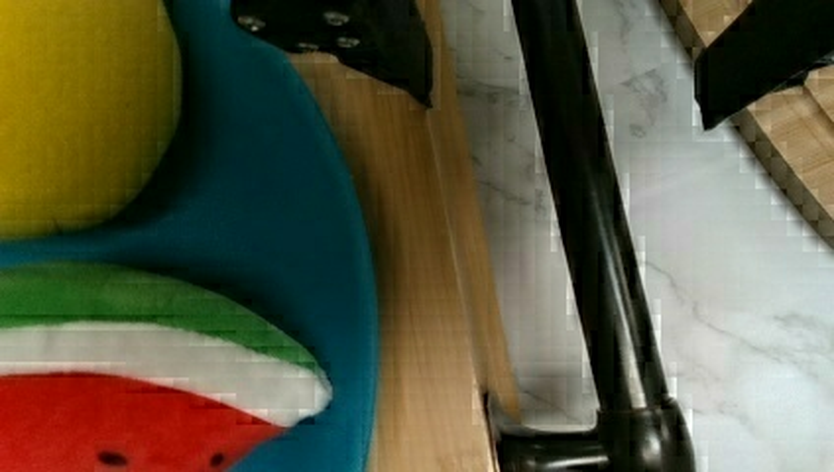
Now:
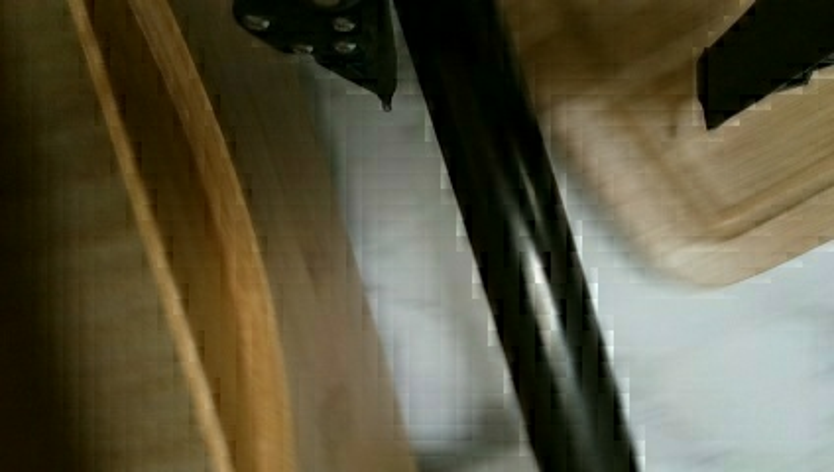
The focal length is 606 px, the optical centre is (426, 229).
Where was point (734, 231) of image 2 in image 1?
out of view
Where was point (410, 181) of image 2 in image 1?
[630, 165]
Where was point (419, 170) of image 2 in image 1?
[638, 157]
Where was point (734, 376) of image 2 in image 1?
out of view
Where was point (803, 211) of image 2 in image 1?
out of view
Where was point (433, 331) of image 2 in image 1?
hidden
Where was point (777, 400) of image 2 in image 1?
out of view
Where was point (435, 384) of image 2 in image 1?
hidden
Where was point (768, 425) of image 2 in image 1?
out of view
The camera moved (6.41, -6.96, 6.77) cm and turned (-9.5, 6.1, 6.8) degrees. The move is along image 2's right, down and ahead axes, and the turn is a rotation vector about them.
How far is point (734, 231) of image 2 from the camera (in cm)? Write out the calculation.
Match in image 1: out of view, so can't triangulate
Estimated depth: about 19.1 cm
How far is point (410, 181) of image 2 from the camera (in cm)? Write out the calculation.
Match in image 1: (630, 165)
Lens distortion: small
With the camera's turn undone = (630, 165) rotated by (9.5, -6.1, -6.8) degrees = (551, 44)
Shift in x = 551 - 410 = 141 px
Pixels from centre = 551 - 426 = 125 px
Depth = (focal length * move right - pixels from centre * move ahead) / shift = (606 * 6.41 - 125 * 6.77) / 141 = (3884.46 - 846.25) / 141 = 3038.21 / 141 = 21.5 cm
